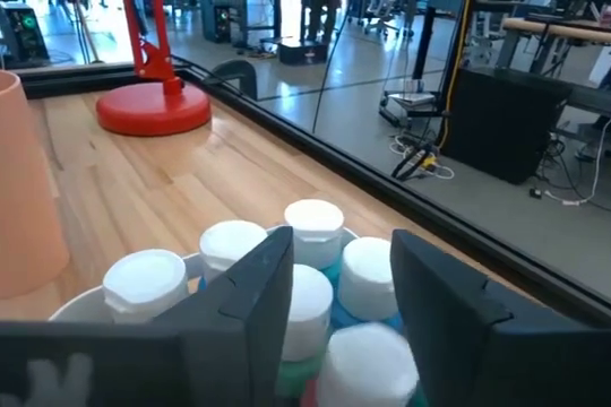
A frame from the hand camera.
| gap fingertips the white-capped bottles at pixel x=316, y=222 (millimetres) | 49 |
